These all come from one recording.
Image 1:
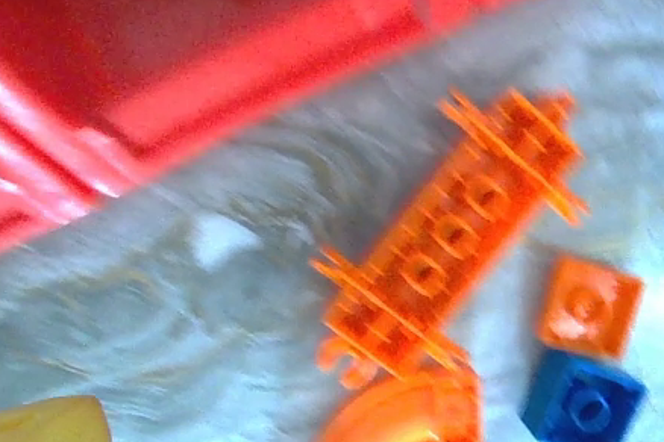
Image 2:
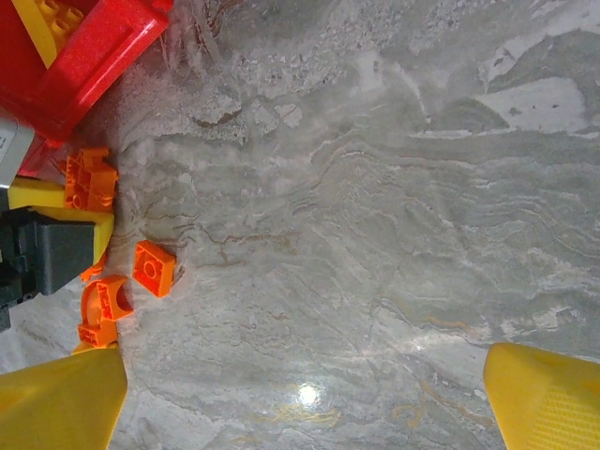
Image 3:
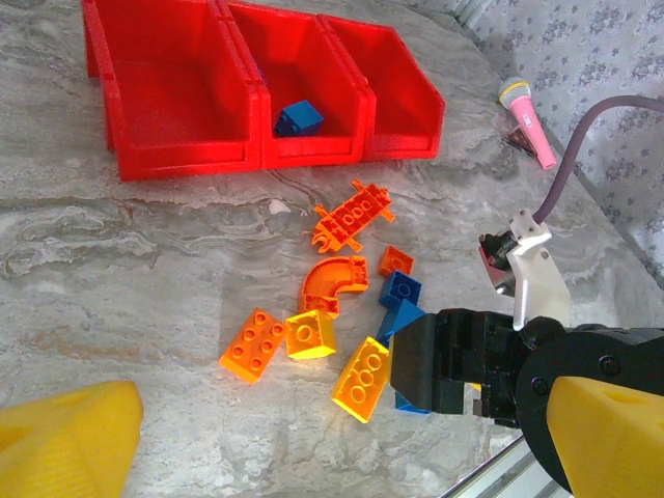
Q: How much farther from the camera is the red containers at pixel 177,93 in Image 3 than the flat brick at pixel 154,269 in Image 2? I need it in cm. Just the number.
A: 16.1
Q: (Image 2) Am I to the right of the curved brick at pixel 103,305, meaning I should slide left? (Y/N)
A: Y
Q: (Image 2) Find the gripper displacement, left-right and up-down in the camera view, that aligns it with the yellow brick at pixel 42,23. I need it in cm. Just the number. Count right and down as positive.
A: -16.2, -8.9
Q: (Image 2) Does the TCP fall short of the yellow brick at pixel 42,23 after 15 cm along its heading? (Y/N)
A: Y
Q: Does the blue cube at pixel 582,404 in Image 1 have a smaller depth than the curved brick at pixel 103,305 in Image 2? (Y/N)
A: Y
